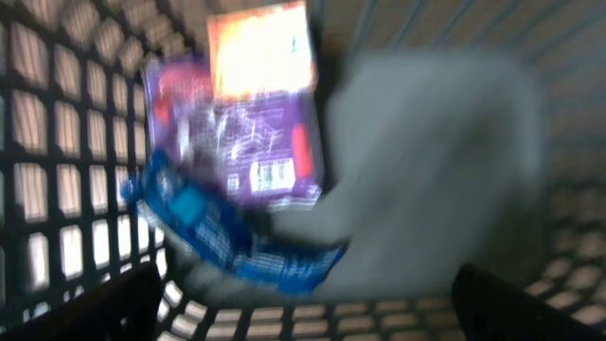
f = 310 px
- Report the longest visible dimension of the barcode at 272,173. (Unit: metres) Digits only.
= 0.035
